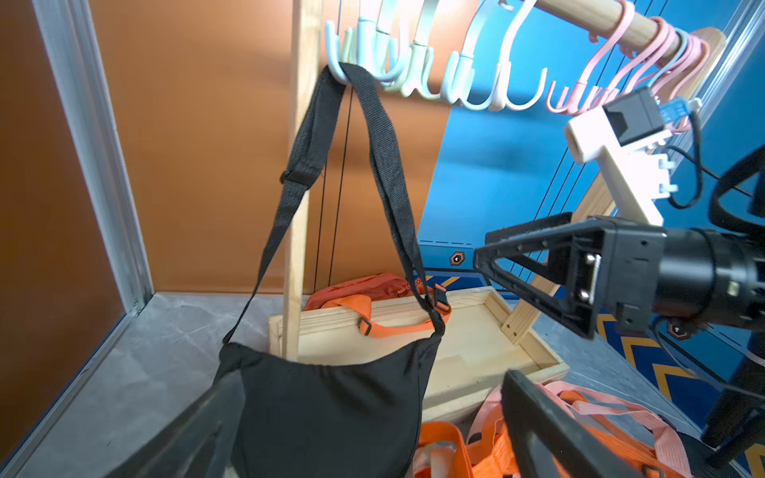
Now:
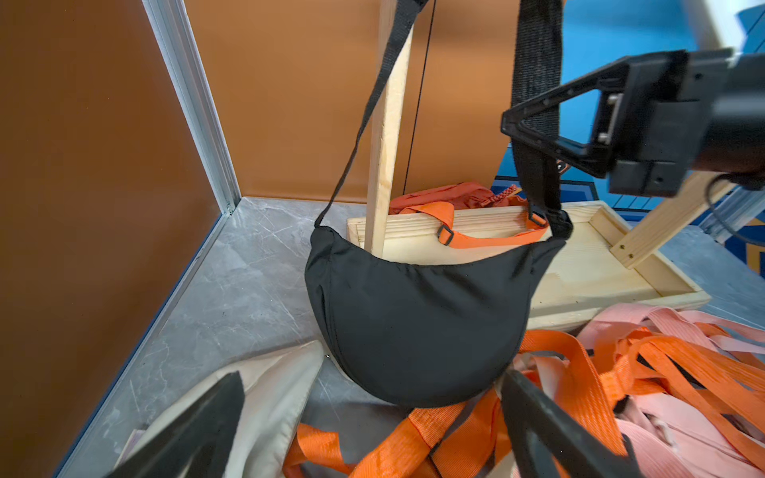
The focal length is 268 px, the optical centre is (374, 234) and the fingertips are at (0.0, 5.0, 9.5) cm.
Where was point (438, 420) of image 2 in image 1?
out of view
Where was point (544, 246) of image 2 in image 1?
[426, 342]
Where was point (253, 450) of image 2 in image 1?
out of view
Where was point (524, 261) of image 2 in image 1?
[413, 357]
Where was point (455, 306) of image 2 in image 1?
[363, 404]
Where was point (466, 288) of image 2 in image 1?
[371, 386]
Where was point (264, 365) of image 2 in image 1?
out of view
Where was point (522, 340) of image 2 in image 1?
[419, 434]
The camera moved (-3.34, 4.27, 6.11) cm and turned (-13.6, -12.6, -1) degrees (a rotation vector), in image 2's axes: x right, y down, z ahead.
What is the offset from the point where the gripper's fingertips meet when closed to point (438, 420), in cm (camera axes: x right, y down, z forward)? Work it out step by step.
Match in image 1: out of view, so can't triangulate
Depth ≈ 30.4 cm
Right of the camera ≈ 7.3 cm
Down from the camera ≈ 19.8 cm
Offset = (right, down, depth) − fingertips = (7.3, 19.8, 30.4) − (0.0, 5.0, 9.5) = (7.3, 14.8, 20.9) cm
Between the fingers? no
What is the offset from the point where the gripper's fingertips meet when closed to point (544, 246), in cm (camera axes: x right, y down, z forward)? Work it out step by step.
Match in image 1: (426, 342)
Lens distortion: small
Without the rotation = (426, 342) rotated by (13.6, 12.6, 1) degrees = (484, 279)
Parallax in x = 484 − 544 = -60 px
Pixels from centre = 484 − 374 = 110 px
Depth = (focal length × move right − pixels from centre × move ahead) / parallax = (268 × (-3.34) − 110 × 6.11) / (-60) = (-895.12 − 672.1) / (-60) = -1567.22 / (-60) = 26.1 cm
Right of the camera = (x − centre x) × depth / focal length = (544 − 374) × 26.1 / 268 = 16.6 cm
Down from the camera = (y − centre y) × depth / focal length = (246 − 234) × 26.1 / 268 = 1.2 cm
Offset = (right, down, depth) − fingertips = (16.6, 1.2, 26.1) − (0.0, 5.0, 9.5) = (16.6, -3.8, 16.6) cm
Between the fingers? no
